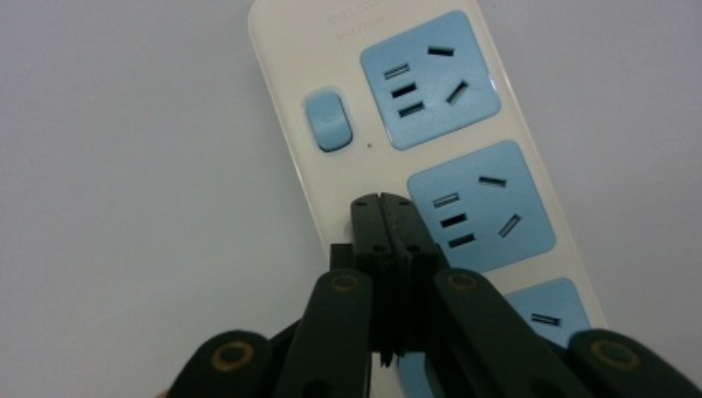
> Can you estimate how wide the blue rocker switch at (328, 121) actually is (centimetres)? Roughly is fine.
1 cm.
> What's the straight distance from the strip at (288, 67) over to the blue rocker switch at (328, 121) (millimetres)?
23 mm.
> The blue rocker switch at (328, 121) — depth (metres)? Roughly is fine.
0.11 m.
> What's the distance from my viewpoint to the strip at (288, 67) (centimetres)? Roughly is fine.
12 cm.
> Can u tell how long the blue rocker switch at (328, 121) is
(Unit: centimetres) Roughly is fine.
2 cm.
